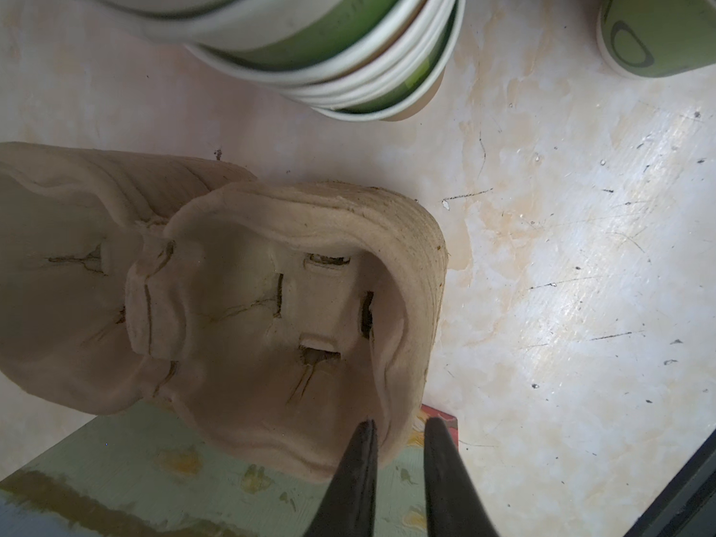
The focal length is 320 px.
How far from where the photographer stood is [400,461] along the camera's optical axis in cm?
21.0

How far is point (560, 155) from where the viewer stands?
19.3 centimetres

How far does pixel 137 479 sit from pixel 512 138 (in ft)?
0.897

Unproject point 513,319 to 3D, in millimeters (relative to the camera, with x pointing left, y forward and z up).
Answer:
(-114, 225, -35)

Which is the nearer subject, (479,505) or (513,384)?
(479,505)

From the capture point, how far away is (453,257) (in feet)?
0.747

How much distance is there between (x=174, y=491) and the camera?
0.569ft

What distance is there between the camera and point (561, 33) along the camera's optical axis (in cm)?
17.9

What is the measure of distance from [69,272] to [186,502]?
117 millimetres

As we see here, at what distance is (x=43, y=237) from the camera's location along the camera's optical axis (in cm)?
15.9

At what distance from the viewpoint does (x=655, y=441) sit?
8.51 inches

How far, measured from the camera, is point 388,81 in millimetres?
102

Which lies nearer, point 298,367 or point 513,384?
point 298,367

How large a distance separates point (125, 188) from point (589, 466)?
33.3 centimetres

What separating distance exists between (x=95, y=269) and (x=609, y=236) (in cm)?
29.7

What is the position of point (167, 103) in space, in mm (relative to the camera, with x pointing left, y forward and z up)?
(145, 266, 120)

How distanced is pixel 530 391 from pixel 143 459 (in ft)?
0.805

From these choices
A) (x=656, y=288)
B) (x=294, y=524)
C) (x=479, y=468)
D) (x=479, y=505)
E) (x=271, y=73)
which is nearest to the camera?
(x=479, y=505)

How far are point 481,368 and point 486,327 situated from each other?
32mm

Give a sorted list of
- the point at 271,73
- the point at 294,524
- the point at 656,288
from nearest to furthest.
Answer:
the point at 271,73, the point at 294,524, the point at 656,288

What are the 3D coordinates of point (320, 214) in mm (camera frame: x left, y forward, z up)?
(11, 105, 16)

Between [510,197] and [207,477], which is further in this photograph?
[510,197]

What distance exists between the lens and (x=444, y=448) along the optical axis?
0.079 meters
